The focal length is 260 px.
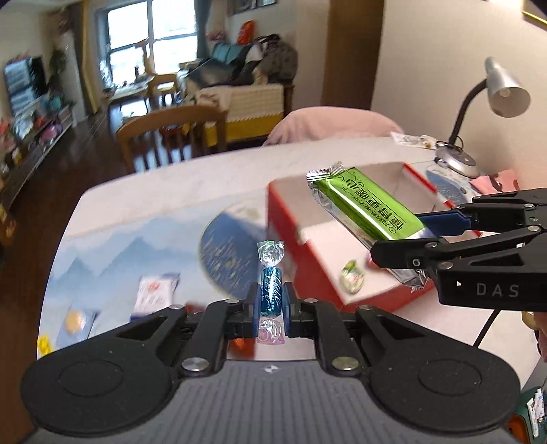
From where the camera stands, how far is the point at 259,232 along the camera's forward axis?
44.0 centimetres

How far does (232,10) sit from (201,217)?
3.895 meters

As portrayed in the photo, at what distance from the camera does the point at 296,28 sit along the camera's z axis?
160.0cm

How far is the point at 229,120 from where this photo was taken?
1.873 m

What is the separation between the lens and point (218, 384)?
0.053m

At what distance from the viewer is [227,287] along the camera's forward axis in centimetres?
35.8

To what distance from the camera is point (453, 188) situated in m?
0.578

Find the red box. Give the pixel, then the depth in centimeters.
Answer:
(307,273), 29.9 centimeters

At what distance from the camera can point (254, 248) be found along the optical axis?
1.362 feet

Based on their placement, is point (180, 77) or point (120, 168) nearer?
point (120, 168)

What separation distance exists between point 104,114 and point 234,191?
171.94 inches

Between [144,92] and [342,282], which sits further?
[144,92]

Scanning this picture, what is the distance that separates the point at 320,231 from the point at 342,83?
2222mm

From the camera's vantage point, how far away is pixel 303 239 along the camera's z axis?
291 mm

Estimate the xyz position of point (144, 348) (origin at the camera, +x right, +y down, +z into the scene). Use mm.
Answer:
(-37, 35, 62)

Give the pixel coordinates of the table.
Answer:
(153, 205)

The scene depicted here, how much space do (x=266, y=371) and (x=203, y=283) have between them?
1.054 feet

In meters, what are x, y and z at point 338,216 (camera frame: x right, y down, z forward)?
(0.051, -0.009, 0.190)

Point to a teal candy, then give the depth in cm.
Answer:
[269,294], 14.0 cm

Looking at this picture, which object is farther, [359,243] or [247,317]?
[359,243]
